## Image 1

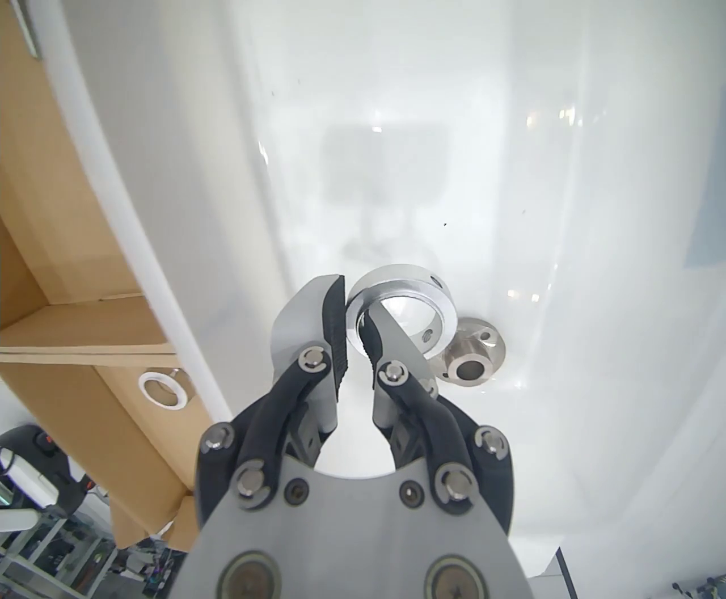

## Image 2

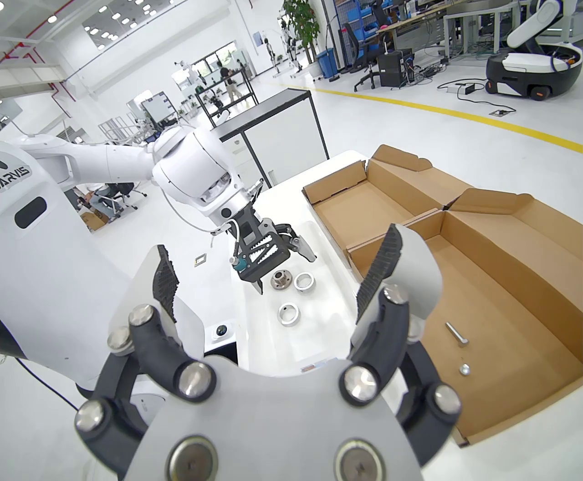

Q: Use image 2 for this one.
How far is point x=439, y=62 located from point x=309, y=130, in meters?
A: 3.52 m
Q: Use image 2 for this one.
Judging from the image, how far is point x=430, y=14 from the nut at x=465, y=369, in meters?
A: 4.21 m
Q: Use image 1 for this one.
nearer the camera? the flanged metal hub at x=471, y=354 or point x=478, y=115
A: Point x=478, y=115
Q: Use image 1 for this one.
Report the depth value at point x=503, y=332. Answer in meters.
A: 0.19 m
